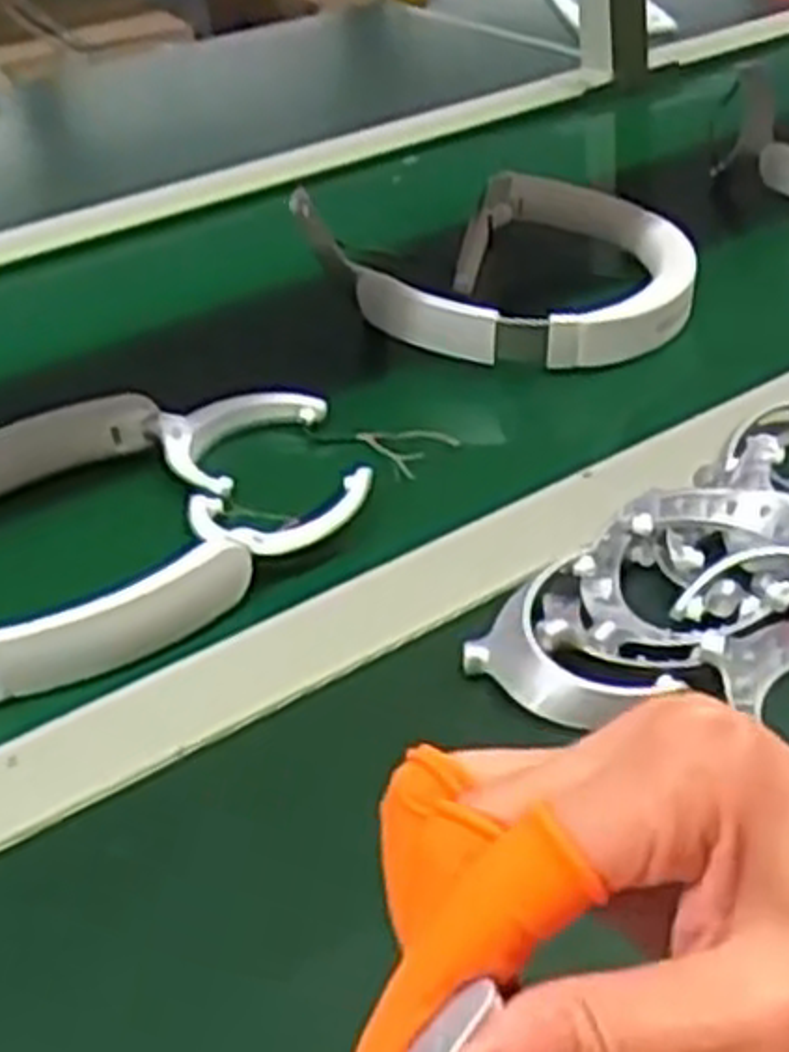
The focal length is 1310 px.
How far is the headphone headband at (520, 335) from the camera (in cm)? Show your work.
Edge pixels: (307, 239), (699, 269)
Real size ≈ 19.5 cm
Size in pixels = sqrt((699 - 307)^2 + (269 - 239)^2) = 393 px
Depth = focal length * real size / size in pixels = 1310 * 19.5 / 393 = 65.0 cm
